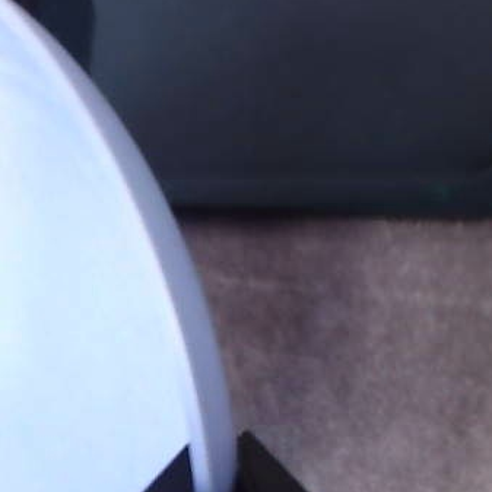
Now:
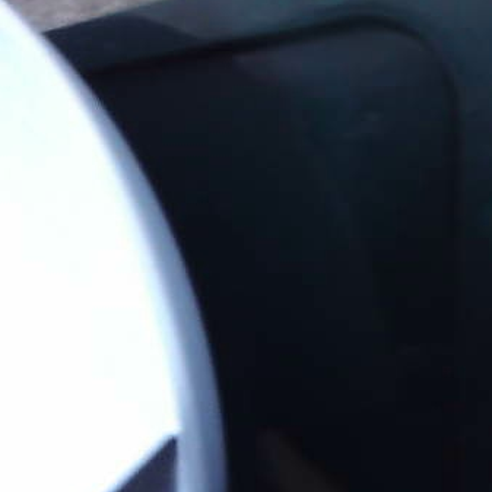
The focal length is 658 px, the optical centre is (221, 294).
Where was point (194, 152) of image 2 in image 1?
out of view
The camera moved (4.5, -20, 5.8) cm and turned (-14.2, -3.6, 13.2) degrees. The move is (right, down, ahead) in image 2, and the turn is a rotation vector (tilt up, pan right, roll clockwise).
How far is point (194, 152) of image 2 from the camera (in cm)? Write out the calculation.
Match in image 1: out of view, so can't triangulate
Estimated depth: about 12.3 cm
